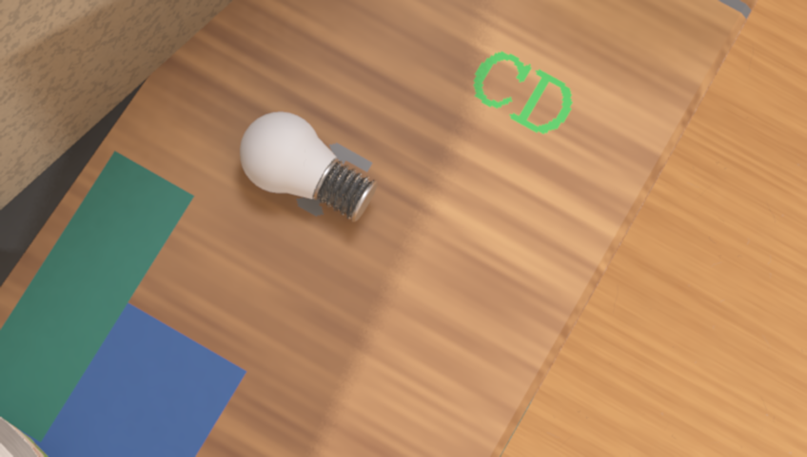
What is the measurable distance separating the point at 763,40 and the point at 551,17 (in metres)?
0.908

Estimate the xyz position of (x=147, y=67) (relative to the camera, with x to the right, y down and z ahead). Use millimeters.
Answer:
(-65, -41, 472)

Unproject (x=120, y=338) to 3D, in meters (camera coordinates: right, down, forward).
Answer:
(-0.070, 0.027, 0.462)

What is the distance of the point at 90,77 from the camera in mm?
448

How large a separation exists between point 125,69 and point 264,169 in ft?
0.142

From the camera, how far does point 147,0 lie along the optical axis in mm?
438

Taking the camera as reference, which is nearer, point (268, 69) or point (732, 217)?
point (268, 69)

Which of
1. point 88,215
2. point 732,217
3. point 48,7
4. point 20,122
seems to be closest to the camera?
point 48,7

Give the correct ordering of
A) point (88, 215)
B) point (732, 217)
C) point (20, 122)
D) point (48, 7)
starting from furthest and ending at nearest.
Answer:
point (732, 217) → point (88, 215) → point (20, 122) → point (48, 7)

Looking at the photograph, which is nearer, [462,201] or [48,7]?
[48,7]

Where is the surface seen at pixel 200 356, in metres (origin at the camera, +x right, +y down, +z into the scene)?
(-0.050, 0.032, 0.461)

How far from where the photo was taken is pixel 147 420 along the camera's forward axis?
457 millimetres

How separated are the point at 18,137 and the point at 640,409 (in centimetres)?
90.2

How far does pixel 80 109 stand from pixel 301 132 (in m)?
0.055

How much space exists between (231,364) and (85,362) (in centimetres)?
3.6

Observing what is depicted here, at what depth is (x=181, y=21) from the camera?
46.6 centimetres

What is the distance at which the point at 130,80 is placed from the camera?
47.0cm

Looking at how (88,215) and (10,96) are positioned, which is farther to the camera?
(88,215)

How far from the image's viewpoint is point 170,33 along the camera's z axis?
46.7 cm

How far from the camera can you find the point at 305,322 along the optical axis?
46.3 cm

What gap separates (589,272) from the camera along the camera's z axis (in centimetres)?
46.6

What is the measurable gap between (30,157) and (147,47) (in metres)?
0.040

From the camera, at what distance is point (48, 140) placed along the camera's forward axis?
0.458 metres
